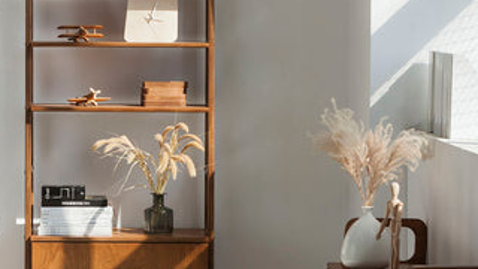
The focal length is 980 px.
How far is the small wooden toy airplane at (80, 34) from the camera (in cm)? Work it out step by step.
Edge pixels: (57, 35), (104, 34)
Physical span ~ 19.8 cm
Span in pixels = sqrt((104 - 57)**2 + (35 - 34)**2) = 47 px
Distance from the camera = focal length * physical span / span in pixels = 980 * 19.8 / 47 = 412.9 cm
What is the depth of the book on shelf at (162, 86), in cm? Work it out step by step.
Edge pixels: (142, 84), (187, 87)
Physical span ~ 19.5 cm
Span in pixels = sqrt((187 - 142)**2 + (87 - 84)**2) = 45 px
Distance from the camera = focal length * physical span / span in pixels = 980 * 19.5 / 45 = 424.7 cm
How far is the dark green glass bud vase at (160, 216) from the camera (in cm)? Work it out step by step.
Edge pixels: (158, 193), (158, 234)
Physical span ~ 17.6 cm
Span in pixels = 234 - 193 = 41 px
Distance from the camera = focal length * physical span / span in pixels = 980 * 17.6 / 41 = 420.7 cm
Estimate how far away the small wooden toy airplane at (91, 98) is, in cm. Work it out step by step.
Edge pixels: (67, 100), (110, 97)
Physical span ~ 18.3 cm
Span in pixels = sqrt((110 - 67)**2 + (100 - 97)**2) = 43 px
Distance from the camera = focal length * physical span / span in pixels = 980 * 18.3 / 43 = 417.1 cm
